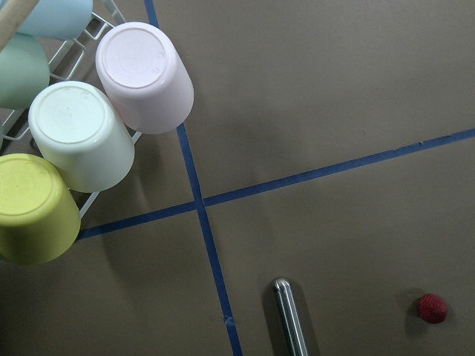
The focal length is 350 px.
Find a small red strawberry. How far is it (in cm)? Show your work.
Pixel: (433, 309)
Edges: (432, 294), (432, 322)
Span in pixels = 322 - 294 = 28 px
True span ≈ 3.0 cm
Depth = focal length · true span / span in pixels = 350 · 3.0 / 28 = 37.5 cm
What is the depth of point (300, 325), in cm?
37.4
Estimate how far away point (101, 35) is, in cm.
39.4
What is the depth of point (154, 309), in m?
0.38
